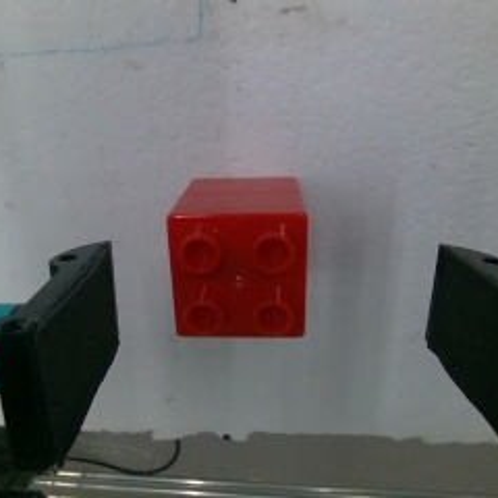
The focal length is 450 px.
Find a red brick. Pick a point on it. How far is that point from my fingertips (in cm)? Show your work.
Where the fingertips would meet: pixel (266, 279), depth ≈ 11.4 cm
Red brick: pixel (237, 256), depth ≈ 10.2 cm
Forward = object depth − fingertip depth = 10.2 − 11.4 = -1.2 cm
Right of the fingertips ≈ -0.8 cm
Down from the fingertips ≈ -0.6 cm
Distance = √(forward² + right² + down²) = √((-1.2)² + (-0.8)² + (-0.6)²) = 1.6 cm
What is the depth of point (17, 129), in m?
0.136
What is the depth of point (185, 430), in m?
0.171
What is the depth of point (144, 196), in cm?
14.0
